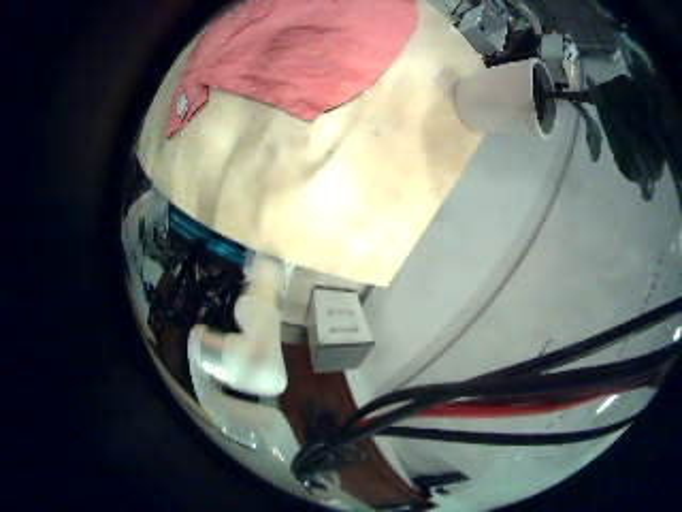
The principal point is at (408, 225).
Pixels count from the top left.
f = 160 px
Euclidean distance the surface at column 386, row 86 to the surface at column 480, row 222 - 0.752 metres
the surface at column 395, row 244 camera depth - 0.444 metres
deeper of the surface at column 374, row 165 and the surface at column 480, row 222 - The surface at column 480, row 222
